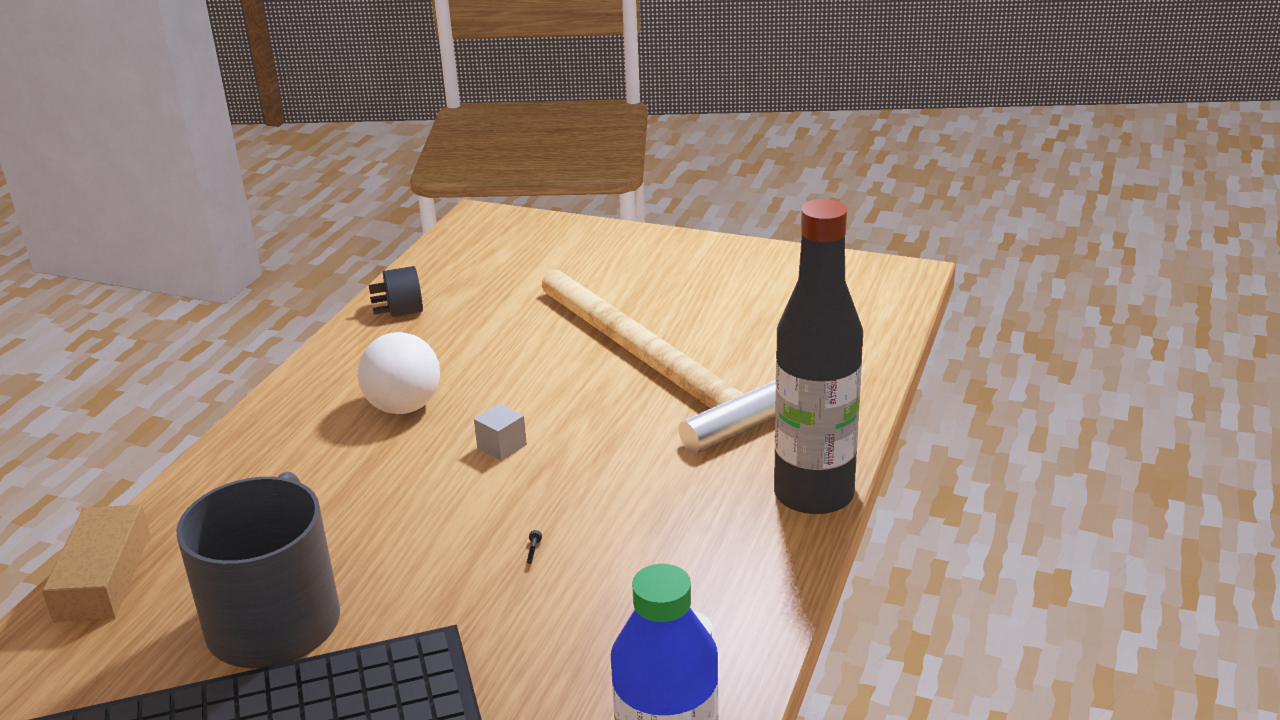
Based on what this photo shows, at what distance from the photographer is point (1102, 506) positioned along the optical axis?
2403mm

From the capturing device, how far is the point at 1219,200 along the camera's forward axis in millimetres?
3420

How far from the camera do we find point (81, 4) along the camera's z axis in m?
2.854

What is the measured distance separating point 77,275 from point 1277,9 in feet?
10.686

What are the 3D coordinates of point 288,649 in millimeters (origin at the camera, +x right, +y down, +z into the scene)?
(-227, 187, 886)

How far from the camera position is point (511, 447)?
3.536 ft

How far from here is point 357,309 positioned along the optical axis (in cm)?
129.0

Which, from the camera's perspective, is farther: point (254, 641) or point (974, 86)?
point (974, 86)

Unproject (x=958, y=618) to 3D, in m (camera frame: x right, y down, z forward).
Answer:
(0.505, 0.410, 2.176)

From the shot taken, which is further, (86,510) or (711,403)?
(711,403)

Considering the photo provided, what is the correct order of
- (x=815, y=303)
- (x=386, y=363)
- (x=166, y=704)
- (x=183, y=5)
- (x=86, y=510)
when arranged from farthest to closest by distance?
(x=183, y=5) > (x=386, y=363) > (x=86, y=510) > (x=815, y=303) > (x=166, y=704)

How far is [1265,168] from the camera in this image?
357.0cm

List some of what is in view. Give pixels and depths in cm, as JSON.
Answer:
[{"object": "ball", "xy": [398, 373], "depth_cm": 109.4}, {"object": "cube", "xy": [500, 431], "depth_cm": 106.1}]

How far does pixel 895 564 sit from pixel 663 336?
1.197 m

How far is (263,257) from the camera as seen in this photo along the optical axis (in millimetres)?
3349

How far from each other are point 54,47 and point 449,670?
2.523 m

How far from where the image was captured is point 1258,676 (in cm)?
204.6

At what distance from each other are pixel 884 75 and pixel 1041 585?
209.6cm
